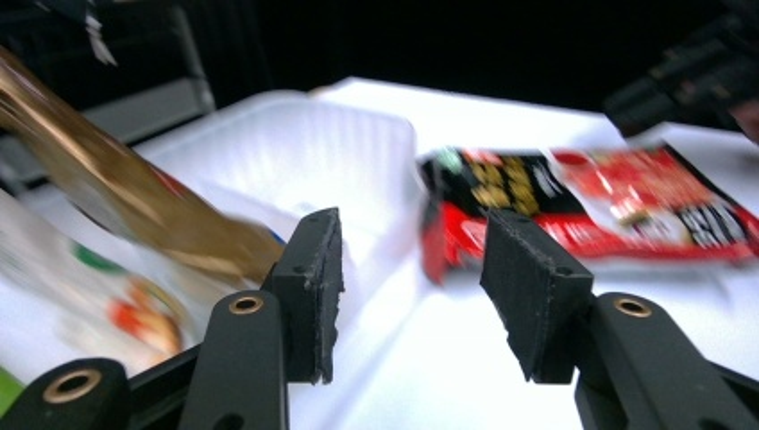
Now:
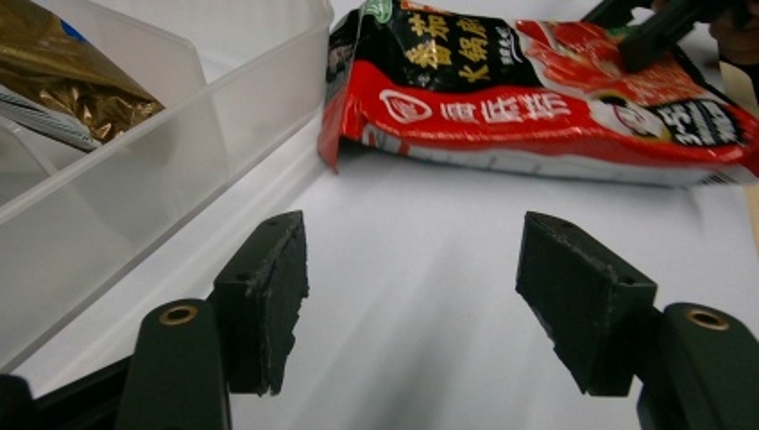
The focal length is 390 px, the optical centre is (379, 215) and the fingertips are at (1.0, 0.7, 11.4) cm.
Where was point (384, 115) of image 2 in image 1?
[468, 242]
